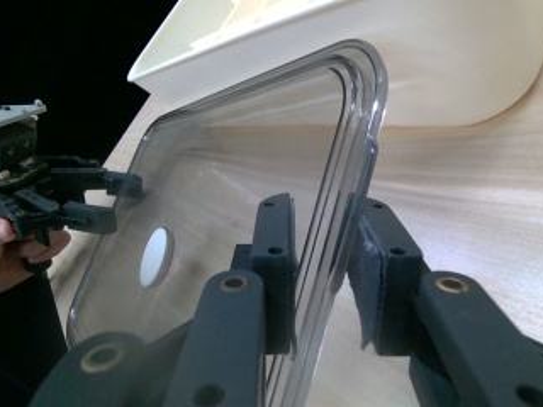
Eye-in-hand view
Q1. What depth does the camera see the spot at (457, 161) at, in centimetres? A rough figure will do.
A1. 14

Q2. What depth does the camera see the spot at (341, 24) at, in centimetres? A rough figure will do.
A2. 12

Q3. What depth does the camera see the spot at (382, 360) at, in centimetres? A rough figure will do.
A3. 13

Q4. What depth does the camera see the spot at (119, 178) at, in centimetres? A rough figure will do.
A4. 35

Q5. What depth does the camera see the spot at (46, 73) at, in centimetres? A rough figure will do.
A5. 104

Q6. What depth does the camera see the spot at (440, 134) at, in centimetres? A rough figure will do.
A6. 15

